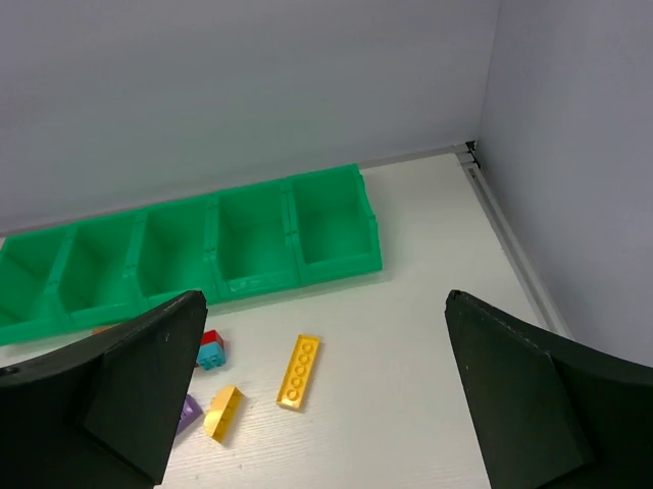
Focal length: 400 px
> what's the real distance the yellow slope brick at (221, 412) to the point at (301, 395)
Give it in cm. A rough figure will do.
About 10 cm, straight-line.
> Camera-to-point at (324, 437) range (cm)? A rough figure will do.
It's 47 cm away.
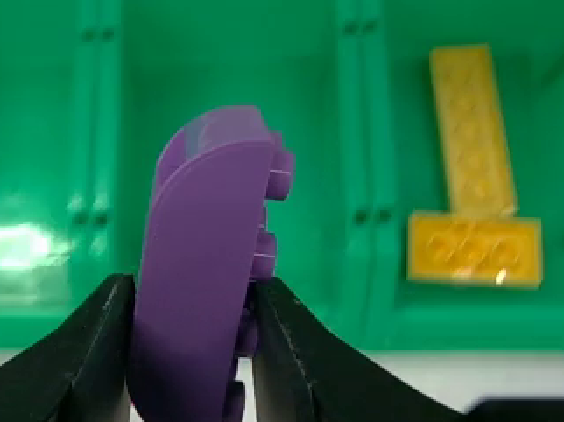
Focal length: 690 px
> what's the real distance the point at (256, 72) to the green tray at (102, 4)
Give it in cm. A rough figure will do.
About 11 cm, straight-line.
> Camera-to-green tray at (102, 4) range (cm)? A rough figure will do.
It's 31 cm away.
